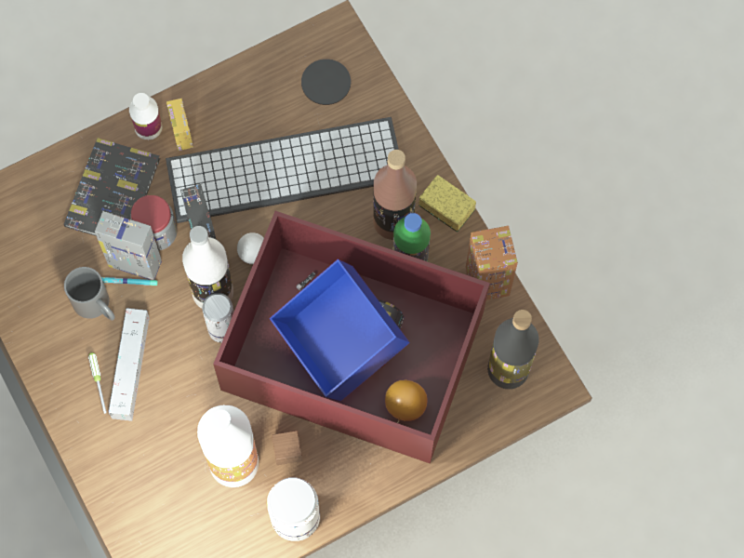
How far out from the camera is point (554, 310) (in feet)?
13.257

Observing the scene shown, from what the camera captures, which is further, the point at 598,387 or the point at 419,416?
the point at 598,387

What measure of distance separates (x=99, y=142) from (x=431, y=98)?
1115mm

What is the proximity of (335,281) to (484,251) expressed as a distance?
27.6 centimetres

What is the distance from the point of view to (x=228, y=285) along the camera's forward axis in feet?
10.383

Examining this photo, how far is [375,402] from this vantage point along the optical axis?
3.178 metres

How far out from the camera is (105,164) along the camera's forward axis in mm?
3315

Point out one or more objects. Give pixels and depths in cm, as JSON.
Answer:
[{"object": "bin", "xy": [338, 330], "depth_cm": 313.8}, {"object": "mug", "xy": [87, 293], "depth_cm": 324.1}]

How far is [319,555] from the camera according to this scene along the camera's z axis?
151.72 inches

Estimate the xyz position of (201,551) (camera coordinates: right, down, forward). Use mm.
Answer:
(-299, 478, 3091)

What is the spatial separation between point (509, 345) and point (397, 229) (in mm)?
309

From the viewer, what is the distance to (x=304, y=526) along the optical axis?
2996 millimetres

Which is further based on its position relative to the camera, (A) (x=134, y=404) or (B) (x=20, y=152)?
(B) (x=20, y=152)

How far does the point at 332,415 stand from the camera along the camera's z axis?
3065 mm

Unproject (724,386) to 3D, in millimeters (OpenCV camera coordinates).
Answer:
(794, 242, 3984)

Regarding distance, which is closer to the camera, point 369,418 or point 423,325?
point 369,418

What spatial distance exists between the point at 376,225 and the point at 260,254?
0.891 feet

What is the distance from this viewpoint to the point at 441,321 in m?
3.228
